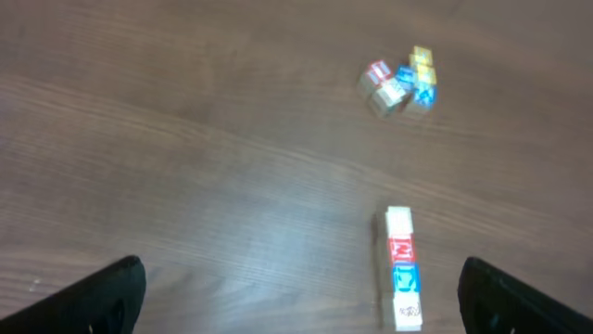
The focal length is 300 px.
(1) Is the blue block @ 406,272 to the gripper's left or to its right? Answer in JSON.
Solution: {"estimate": "right"}
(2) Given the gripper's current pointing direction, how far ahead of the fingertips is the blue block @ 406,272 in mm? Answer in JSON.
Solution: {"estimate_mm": 170}
